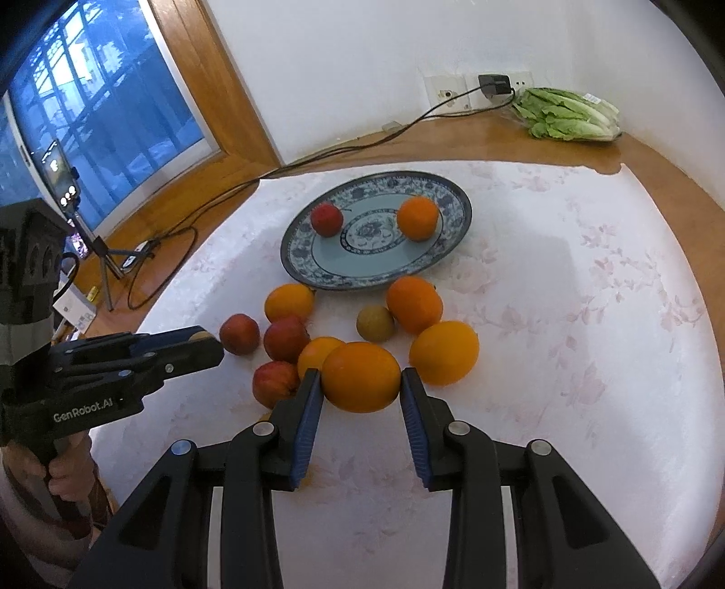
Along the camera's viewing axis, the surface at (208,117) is 391 mm out.
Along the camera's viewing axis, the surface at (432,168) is 320 mm out.
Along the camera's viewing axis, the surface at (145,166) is 621 mm out.
